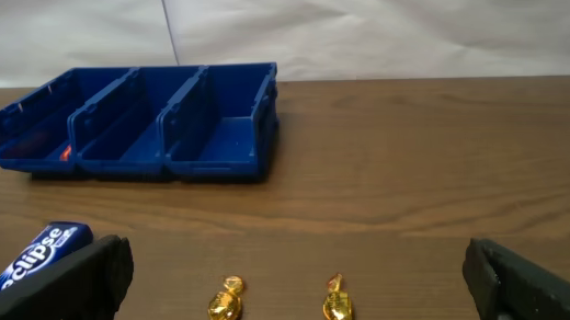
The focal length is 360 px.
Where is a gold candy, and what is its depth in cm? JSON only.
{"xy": [224, 305], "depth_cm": 25.5}
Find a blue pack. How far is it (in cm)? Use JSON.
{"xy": [64, 237], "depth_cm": 30.0}
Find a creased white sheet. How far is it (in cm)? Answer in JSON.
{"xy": [58, 11], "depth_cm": 59.0}
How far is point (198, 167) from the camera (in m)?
0.36
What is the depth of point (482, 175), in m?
0.37
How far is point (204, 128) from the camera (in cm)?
44.6
